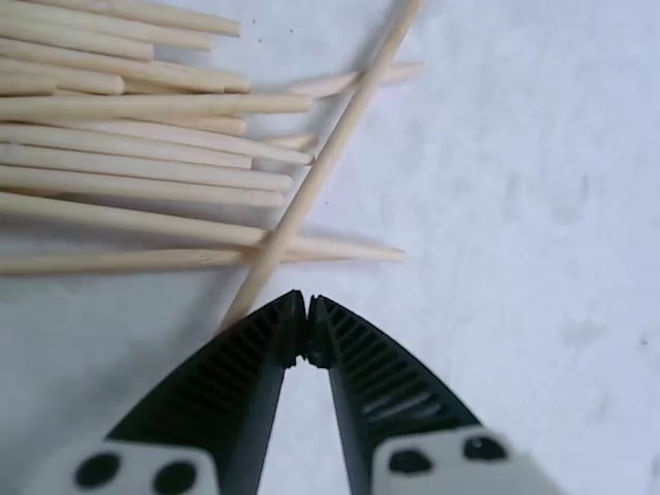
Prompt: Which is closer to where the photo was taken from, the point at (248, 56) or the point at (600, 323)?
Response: The point at (248, 56)

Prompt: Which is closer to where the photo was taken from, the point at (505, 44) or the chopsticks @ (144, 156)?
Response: The chopsticks @ (144, 156)

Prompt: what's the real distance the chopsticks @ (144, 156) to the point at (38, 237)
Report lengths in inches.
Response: Around 1.5 in

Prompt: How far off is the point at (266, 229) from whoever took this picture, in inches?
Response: Around 6.1 in

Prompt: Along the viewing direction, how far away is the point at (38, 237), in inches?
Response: Around 5.3 in

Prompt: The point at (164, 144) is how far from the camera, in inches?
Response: Around 5.6 in

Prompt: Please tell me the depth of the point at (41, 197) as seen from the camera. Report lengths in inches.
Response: Around 5.4 in

